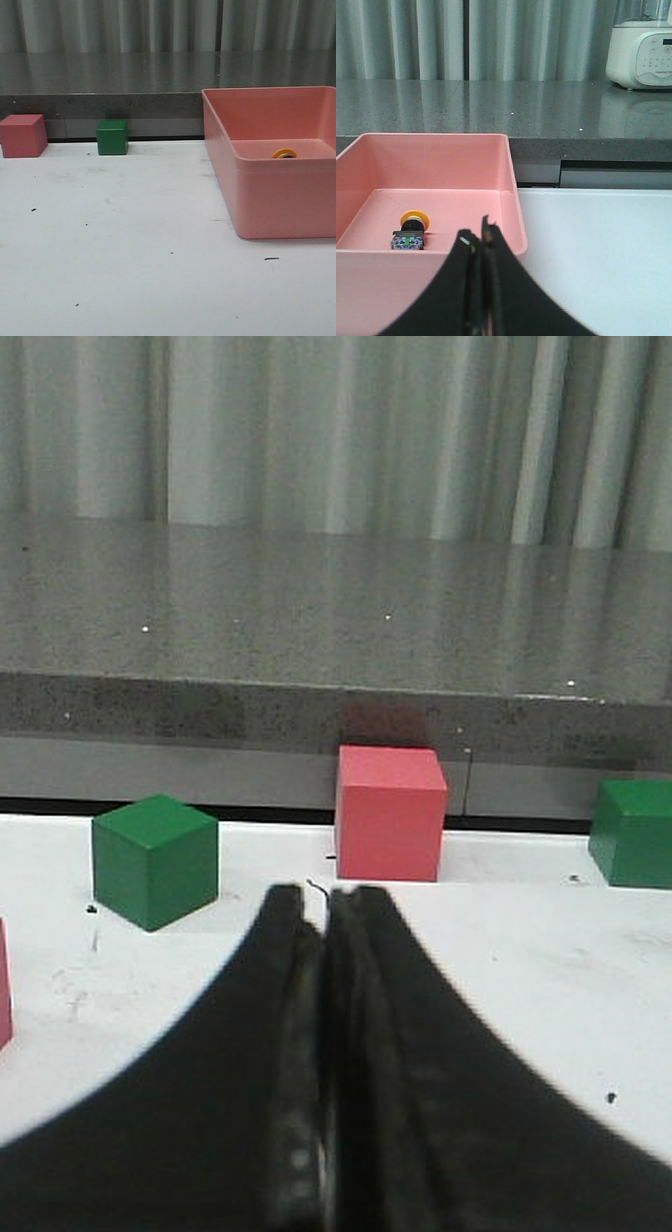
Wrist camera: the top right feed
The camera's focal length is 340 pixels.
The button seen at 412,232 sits 31.8 cm from the gripper's fingertips.
